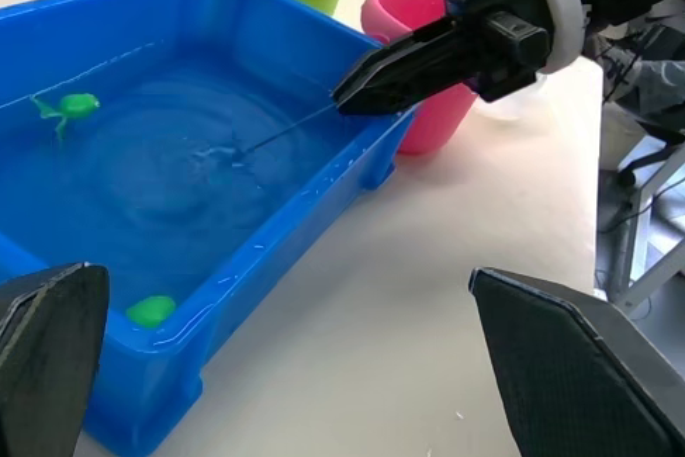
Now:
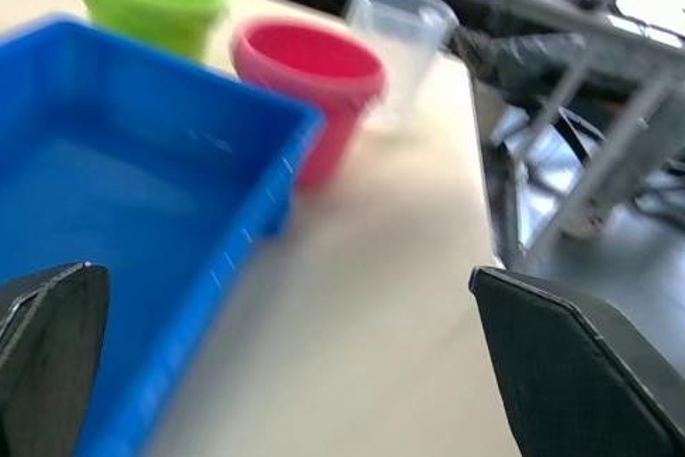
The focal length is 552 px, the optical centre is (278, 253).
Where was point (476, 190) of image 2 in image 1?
[587, 191]
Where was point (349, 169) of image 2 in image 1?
[457, 145]
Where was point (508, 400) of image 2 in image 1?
on the gripper
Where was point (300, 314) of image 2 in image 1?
[381, 265]
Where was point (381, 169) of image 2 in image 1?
[490, 153]
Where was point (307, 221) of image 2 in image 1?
[404, 186]
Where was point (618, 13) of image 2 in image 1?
out of view
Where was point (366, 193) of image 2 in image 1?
[469, 172]
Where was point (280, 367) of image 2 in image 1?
[353, 306]
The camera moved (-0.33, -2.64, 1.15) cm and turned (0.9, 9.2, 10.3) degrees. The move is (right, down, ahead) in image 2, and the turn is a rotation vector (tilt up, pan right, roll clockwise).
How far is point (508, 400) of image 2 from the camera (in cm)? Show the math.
Same point in image 1: it moves with the camera, so can't triangulate
Depth: about 8.9 cm
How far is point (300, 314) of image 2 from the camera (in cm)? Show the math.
Same point in image 1: (381, 265)
Lens distortion: small
With the camera's turn undone = (381, 265) rotated by (-0.9, -9.2, -10.3) degrees = (293, 263)
Parallax in y = 263 - 314 = -51 px
Pixels from centre = 263 - 253 = 10 px
Depth = (focal length * move down - pixels from centre * move ahead) / parallax = (552 * (-2.64) - 10 * 1.15) / (-51) = (-1457.28 - 11.5) / (-51) = -1468.78 / (-51) = 28.8 cm
